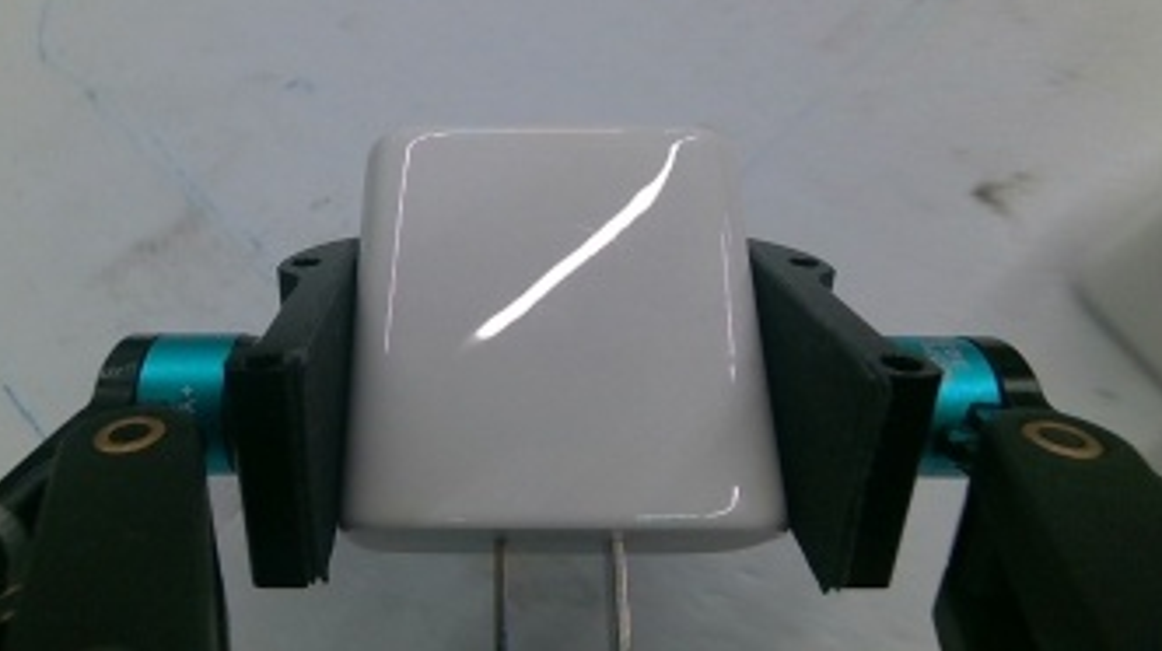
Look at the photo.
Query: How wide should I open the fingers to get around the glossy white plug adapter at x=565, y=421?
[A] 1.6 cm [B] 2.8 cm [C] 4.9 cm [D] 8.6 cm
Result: [C]
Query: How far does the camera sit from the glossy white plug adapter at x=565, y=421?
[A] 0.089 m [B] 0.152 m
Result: [A]
